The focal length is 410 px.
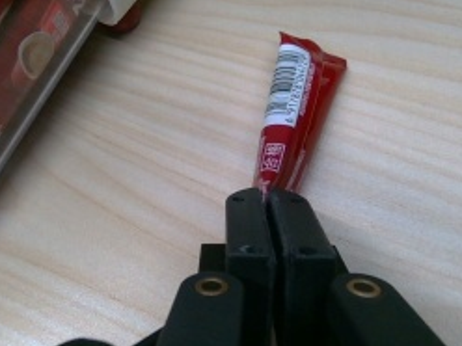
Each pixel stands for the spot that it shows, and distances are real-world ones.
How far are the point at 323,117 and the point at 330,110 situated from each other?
1.2 cm

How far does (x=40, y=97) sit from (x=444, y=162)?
0.130 metres

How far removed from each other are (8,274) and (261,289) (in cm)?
9.2

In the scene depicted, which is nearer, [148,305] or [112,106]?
[148,305]

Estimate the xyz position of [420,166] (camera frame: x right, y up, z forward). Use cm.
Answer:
(6.0, 0.2, 12.9)

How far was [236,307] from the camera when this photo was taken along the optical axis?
2.48 inches

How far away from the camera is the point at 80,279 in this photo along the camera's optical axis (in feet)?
0.402

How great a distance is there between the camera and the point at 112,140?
5.63 inches

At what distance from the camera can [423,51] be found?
5.84 inches

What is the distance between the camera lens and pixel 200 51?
0.516ft

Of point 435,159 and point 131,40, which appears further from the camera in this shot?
point 131,40

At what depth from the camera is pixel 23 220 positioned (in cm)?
13.3

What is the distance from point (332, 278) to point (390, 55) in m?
0.106

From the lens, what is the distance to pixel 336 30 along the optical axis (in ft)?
0.511

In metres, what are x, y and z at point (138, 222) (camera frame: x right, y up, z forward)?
(-0.030, -0.016, 0.129)

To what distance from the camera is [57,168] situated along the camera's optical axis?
0.460 feet

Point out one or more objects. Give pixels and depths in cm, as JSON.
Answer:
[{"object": "red sachet", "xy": [295, 108], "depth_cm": 11.4}]

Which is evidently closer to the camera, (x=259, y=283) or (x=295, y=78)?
(x=259, y=283)
